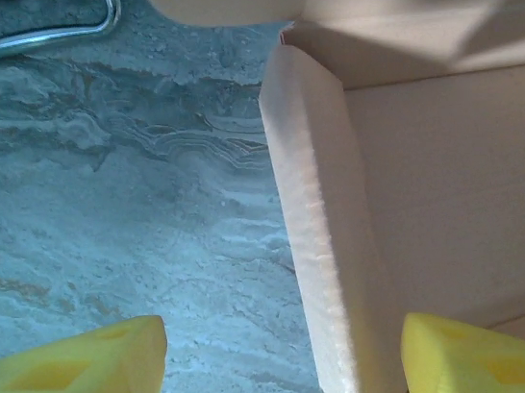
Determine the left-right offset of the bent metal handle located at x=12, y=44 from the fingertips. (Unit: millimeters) left: 153 mm
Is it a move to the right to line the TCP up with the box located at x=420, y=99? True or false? true
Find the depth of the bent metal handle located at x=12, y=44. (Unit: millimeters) 212 mm
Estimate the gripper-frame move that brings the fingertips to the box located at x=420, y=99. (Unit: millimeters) right: 55 mm, up: 41 mm and forward: 82 mm
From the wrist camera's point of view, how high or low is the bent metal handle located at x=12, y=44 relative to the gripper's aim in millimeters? up: 57 mm
